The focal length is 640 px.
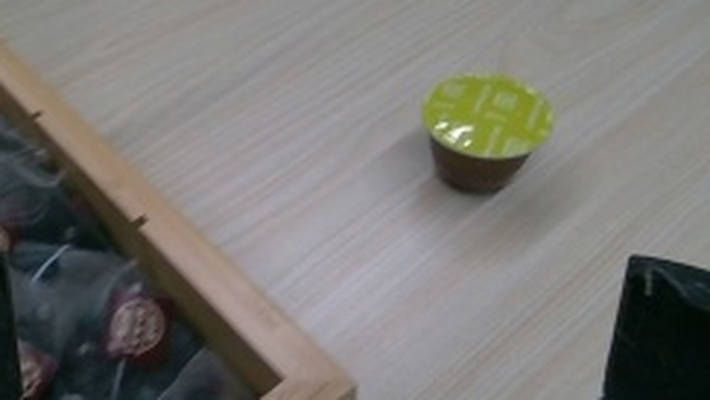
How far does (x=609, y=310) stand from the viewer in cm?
25.7

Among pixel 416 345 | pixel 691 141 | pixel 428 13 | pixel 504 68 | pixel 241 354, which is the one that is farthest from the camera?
pixel 428 13

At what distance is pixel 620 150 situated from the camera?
0.32 m

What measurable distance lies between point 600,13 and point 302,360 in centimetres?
32.5

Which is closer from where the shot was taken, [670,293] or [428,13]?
[670,293]

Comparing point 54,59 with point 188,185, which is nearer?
point 188,185

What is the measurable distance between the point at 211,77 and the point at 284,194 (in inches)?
3.96

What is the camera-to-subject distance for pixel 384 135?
322 mm

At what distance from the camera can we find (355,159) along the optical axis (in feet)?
1.02

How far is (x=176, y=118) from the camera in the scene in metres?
0.33

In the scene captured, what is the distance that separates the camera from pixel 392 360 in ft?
0.78

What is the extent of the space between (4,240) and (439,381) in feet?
0.52

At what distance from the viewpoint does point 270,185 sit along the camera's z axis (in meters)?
0.30

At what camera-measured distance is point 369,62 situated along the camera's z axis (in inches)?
14.32

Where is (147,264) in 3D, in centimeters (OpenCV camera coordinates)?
(-6.4, 2.0, 18.8)

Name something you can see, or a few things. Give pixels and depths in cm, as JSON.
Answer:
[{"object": "lime-green foil lid", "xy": [486, 127], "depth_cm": 27.6}, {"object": "box", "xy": [249, 334], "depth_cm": 15.7}]

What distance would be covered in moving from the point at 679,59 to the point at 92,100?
0.32 m

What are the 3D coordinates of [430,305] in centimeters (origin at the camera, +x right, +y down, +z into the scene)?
(2.9, 4.2, 25.4)
